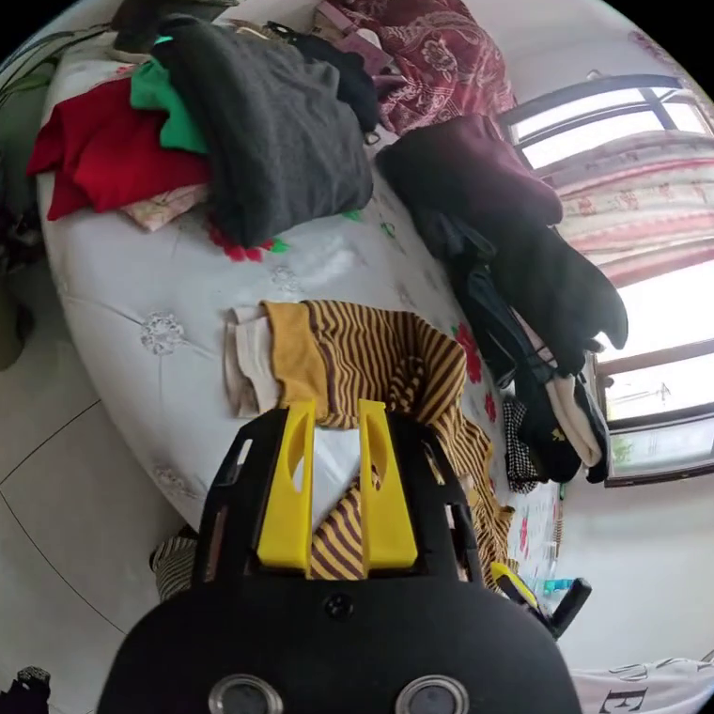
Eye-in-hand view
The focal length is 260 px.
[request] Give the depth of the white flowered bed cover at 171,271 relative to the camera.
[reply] 19.2 centimeters
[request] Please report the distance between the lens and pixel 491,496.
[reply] 51.6 centimeters
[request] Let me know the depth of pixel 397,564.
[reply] 5.4 centimeters
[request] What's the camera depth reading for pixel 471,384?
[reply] 57.7 centimeters
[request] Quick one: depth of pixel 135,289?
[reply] 16.8 centimeters
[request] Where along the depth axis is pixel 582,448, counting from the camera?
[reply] 53.6 centimeters
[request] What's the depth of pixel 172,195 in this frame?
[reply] 19.2 centimeters
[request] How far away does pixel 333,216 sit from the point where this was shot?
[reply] 38.1 centimeters
